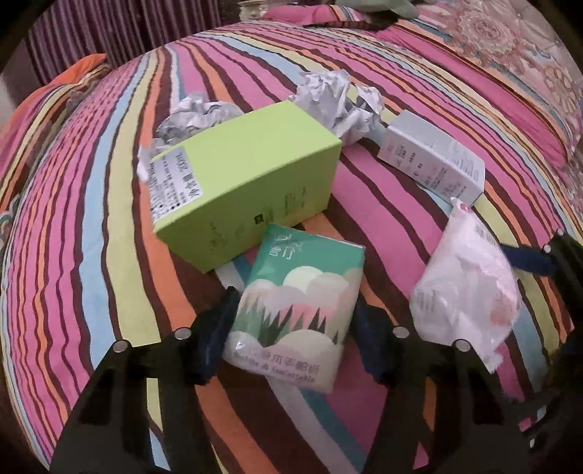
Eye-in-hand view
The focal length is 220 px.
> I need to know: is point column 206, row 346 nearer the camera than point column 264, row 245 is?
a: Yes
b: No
a
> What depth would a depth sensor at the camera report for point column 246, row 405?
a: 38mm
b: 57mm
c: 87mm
c
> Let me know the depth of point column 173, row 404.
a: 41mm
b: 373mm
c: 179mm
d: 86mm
a
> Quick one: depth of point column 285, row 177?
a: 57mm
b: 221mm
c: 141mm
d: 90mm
d
